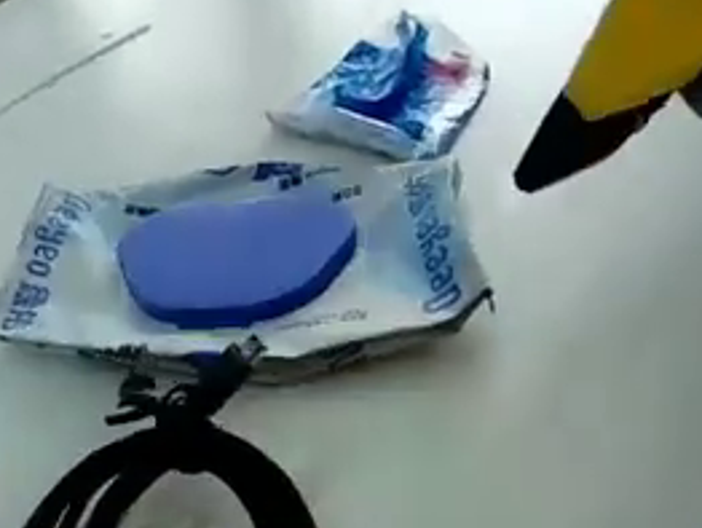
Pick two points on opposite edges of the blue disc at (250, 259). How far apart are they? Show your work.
Physical size ~ 10.1 cm
Endpoints: (125, 273), (354, 248)
Size in the image = sqrt((354 - 125)**2 + (273 - 248)**2) = 230 px
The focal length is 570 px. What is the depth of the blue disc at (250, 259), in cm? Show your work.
Distance = focal length * physical size / size in the image = 570 * 10.1 / 230 = 25.0 cm
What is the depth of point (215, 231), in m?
0.258
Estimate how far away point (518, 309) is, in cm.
21.4
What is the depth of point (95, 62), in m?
0.494
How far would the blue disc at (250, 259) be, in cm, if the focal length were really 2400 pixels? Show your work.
Distance = focal length * physical size / size in the image = 2400 * 10.1 / 230 = 105.4 cm
